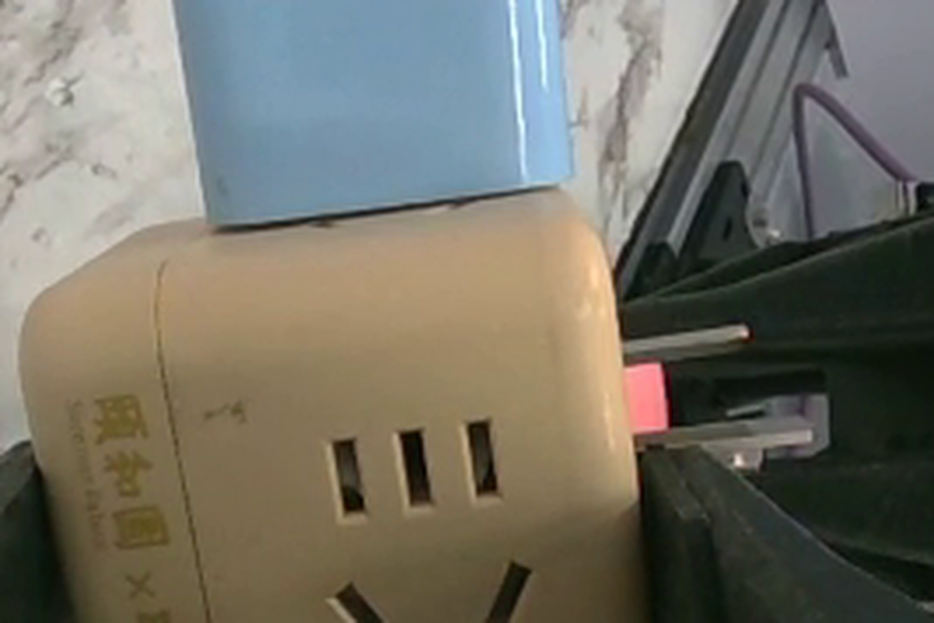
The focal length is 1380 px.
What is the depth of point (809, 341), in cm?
21.1
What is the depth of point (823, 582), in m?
0.104
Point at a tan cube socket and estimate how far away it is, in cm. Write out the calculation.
Location: (337, 460)
Edges: (58, 534), (631, 466)
Size in pixels = √((631 − 58)² + (534 − 466)²) = 577 px
Physical size ≈ 5.5 cm
Depth = focal length × physical size / size in pixels = 1380 × 5.5 / 577 = 13.2 cm
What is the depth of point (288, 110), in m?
0.143
